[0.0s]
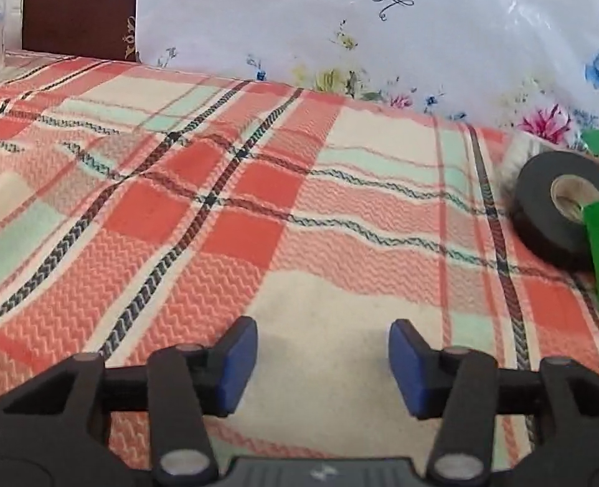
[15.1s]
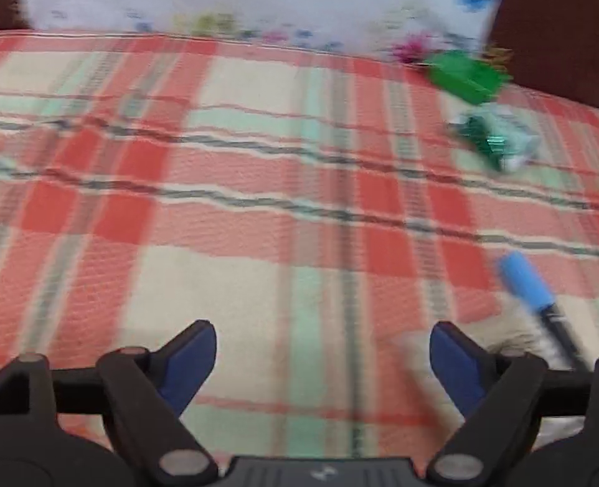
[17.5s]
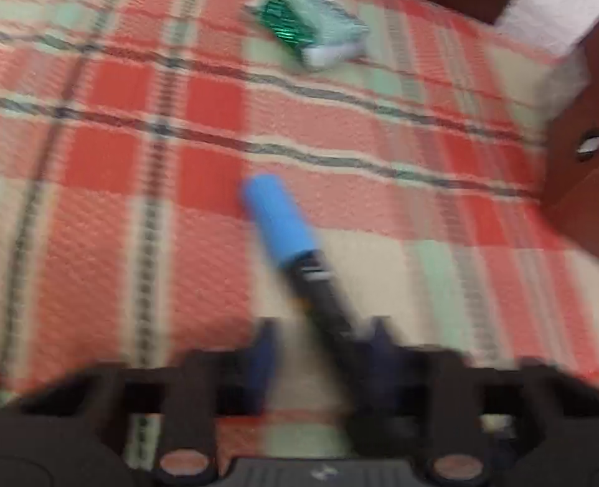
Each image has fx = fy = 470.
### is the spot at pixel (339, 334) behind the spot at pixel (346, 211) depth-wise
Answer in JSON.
{"answer": false}

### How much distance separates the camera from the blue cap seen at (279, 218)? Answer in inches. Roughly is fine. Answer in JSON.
{"answer_in": 7}

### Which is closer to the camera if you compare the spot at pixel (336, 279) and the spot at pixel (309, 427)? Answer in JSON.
{"answer": "spot at pixel (309, 427)"}

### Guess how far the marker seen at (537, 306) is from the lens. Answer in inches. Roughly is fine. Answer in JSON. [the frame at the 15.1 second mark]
{"answer_in": 9}

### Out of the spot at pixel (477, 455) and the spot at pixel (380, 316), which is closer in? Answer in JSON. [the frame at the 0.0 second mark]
{"answer": "spot at pixel (477, 455)"}

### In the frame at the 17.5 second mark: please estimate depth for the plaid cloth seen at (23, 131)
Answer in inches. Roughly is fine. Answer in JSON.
{"answer_in": 7}

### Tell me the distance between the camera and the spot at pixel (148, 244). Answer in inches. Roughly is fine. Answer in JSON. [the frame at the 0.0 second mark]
{"answer_in": 7}

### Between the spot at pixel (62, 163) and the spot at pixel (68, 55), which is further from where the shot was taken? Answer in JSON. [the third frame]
{"answer": "spot at pixel (68, 55)"}

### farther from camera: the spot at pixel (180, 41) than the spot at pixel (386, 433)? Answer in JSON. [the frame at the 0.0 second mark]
{"answer": true}

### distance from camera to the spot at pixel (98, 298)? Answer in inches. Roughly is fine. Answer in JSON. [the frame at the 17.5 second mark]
{"answer_in": 6}

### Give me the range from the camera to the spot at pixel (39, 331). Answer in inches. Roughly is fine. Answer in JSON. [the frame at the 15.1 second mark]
{"answer_in": 7}

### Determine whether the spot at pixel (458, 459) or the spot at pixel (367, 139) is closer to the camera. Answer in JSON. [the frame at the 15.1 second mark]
{"answer": "spot at pixel (458, 459)"}

